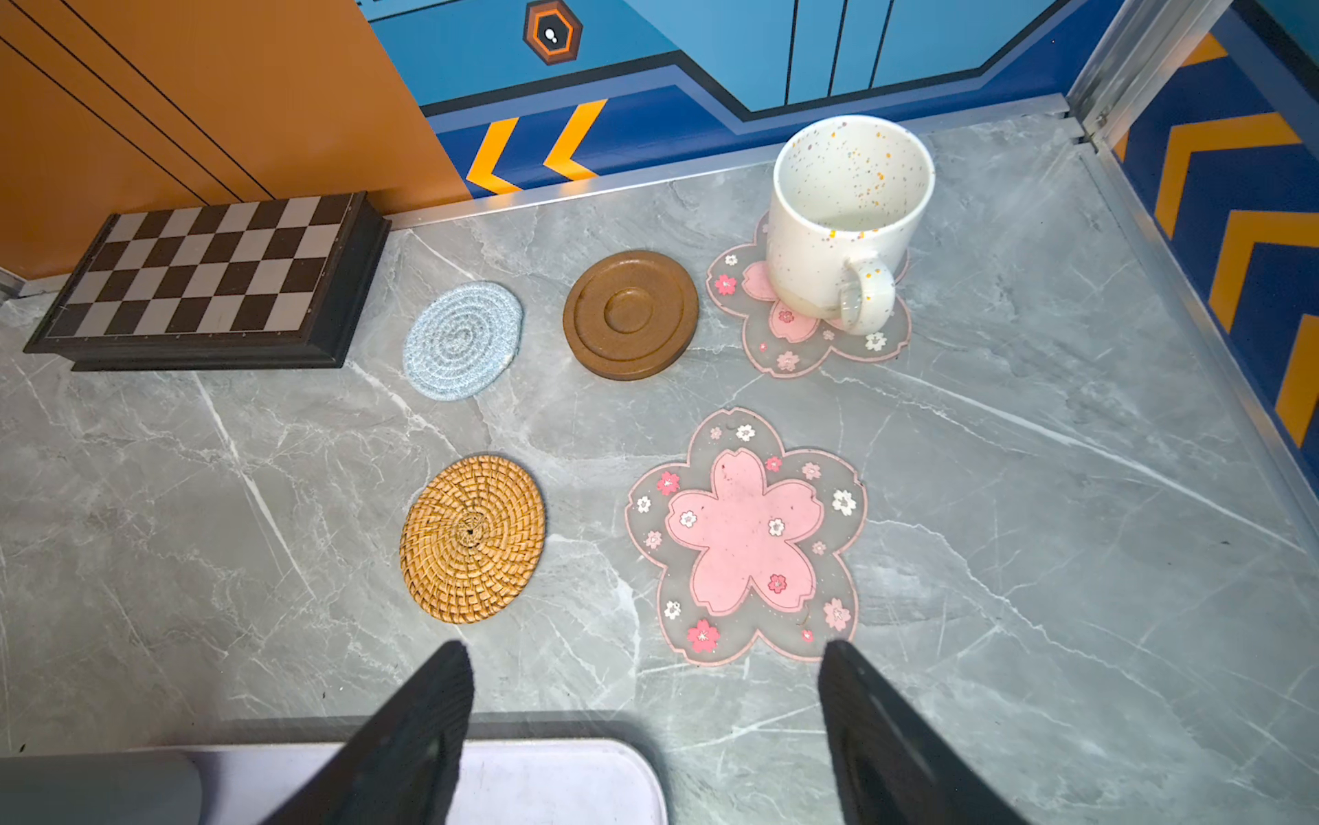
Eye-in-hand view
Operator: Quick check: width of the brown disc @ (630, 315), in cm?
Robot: Probably around 10.9 cm.
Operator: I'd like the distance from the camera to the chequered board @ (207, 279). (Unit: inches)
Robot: I'd estimate 16.9 in.
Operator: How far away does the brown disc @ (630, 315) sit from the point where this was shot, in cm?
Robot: That's 37.3 cm.
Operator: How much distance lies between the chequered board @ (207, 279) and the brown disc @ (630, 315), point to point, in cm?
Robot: I'd say 40.1 cm.
